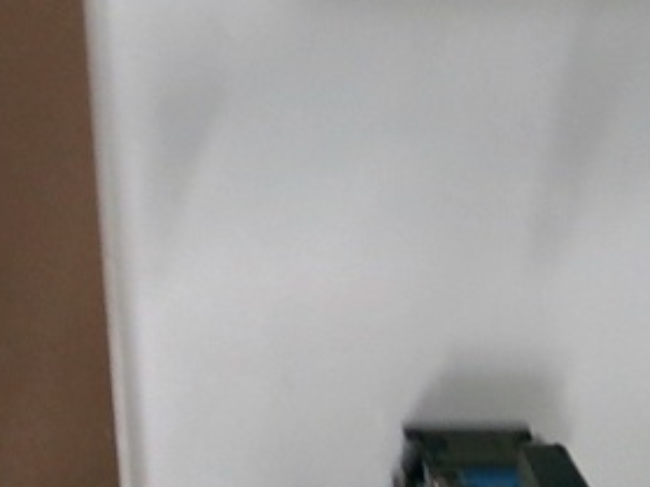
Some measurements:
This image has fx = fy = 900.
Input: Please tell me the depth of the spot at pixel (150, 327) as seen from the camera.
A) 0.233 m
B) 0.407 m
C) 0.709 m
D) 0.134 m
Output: A
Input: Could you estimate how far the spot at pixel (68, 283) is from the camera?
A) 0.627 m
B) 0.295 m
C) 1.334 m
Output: B
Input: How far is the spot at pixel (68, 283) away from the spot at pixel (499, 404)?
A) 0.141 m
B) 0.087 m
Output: A
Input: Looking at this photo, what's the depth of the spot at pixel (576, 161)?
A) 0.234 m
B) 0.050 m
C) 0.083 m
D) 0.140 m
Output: A
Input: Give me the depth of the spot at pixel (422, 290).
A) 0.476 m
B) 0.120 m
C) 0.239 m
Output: C
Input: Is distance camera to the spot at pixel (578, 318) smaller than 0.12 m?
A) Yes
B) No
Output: B
